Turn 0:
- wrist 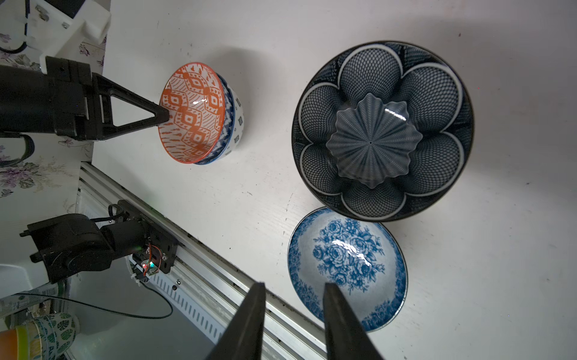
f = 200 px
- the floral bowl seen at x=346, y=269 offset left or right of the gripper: Right 6.7 centimeters
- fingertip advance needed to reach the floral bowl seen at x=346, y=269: 11.0 centimeters
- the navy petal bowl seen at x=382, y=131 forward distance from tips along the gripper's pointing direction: 11.1 centimeters
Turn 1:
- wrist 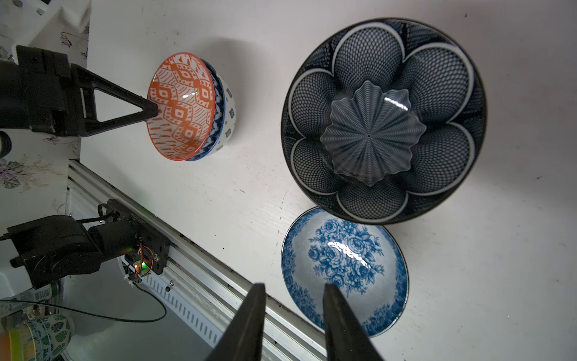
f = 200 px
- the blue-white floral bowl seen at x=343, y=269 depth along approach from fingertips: 10.2 centimeters
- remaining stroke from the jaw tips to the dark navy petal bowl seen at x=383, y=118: 9.9 centimeters
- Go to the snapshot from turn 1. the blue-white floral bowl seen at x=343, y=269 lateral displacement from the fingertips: Right 6.0 centimeters
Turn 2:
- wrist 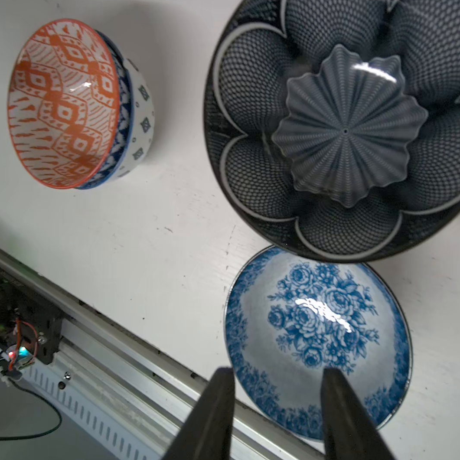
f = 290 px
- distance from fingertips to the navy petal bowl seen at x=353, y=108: 12.5 centimeters
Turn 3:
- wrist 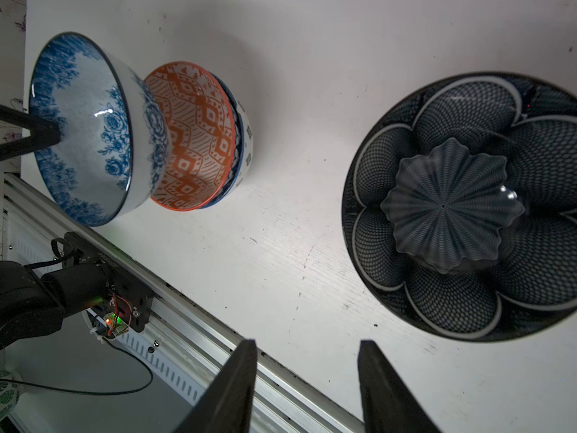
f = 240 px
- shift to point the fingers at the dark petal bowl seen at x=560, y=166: Right 12.0 centimeters, up 5.7 centimeters
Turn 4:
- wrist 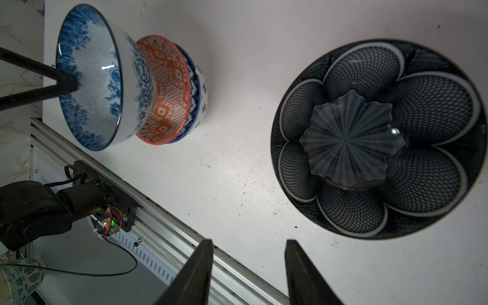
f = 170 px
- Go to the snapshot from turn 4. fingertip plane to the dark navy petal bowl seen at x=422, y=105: 5.0 centimeters
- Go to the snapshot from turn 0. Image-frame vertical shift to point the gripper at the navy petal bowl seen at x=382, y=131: Up
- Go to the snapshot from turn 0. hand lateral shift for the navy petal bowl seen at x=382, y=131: Right 7.9 centimeters
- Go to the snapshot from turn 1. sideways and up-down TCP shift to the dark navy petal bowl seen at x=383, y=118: Right 7.2 centimeters, up 5.7 centimeters
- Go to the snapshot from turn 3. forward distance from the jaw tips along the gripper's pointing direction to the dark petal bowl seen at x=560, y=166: 4.9 centimeters
